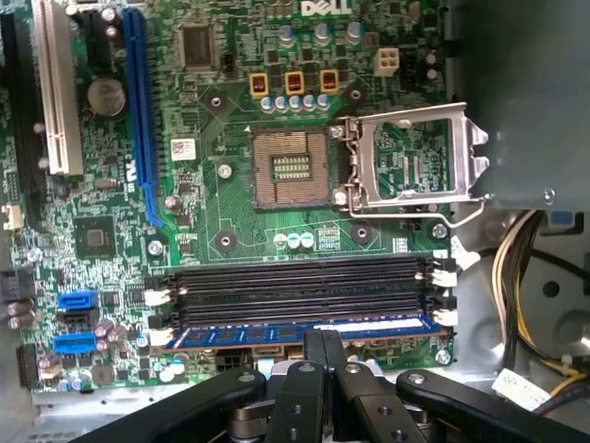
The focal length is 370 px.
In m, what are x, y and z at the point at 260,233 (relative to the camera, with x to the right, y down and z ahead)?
(-0.019, 0.007, 0.206)

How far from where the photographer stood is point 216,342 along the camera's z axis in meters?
0.186

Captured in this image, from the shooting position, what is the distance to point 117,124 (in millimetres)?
201

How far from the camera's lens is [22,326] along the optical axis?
0.680 ft

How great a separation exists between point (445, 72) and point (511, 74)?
47mm

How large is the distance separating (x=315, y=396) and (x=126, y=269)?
0.150 meters

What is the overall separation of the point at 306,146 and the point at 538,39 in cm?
11.0

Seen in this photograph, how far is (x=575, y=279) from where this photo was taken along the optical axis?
220mm

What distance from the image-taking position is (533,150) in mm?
146

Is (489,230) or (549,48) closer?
(549,48)

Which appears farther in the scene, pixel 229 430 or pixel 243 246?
pixel 243 246

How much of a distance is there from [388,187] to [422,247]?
38mm

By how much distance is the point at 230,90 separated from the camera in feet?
0.659

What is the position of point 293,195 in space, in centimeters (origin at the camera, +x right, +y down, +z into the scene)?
(-0.1, -1.4, 20.3)

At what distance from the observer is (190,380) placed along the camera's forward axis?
0.211 m

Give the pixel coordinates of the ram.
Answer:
(303,333)

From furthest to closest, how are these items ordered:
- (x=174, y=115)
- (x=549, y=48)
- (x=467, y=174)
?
(x=174, y=115) → (x=467, y=174) → (x=549, y=48)

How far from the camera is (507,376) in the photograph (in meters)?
0.189
